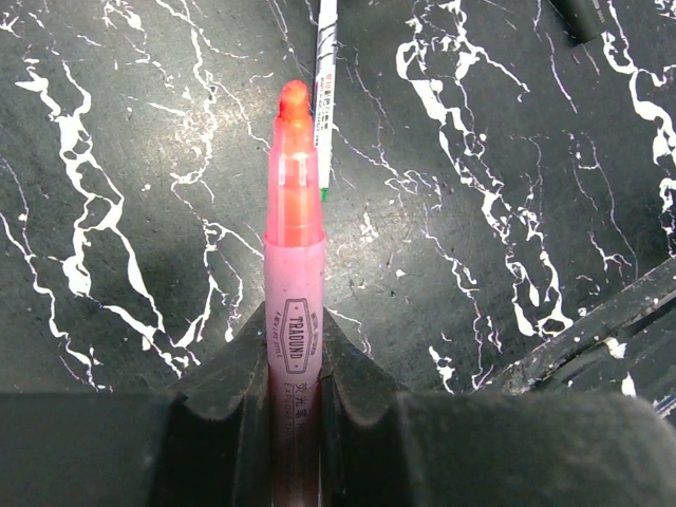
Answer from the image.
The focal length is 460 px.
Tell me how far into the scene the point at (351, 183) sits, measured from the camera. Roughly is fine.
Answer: 26 centimetres.
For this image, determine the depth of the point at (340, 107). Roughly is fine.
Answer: 26 centimetres.
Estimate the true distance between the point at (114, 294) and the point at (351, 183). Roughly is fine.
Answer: 14 centimetres.
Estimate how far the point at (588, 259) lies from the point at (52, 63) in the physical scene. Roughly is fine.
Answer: 34 centimetres.
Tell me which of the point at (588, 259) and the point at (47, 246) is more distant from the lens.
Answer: The point at (588, 259).
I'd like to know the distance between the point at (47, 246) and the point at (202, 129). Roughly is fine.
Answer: 10 centimetres.
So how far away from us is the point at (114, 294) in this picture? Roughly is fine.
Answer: 23 centimetres.
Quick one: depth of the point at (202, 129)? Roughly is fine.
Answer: 23 centimetres.
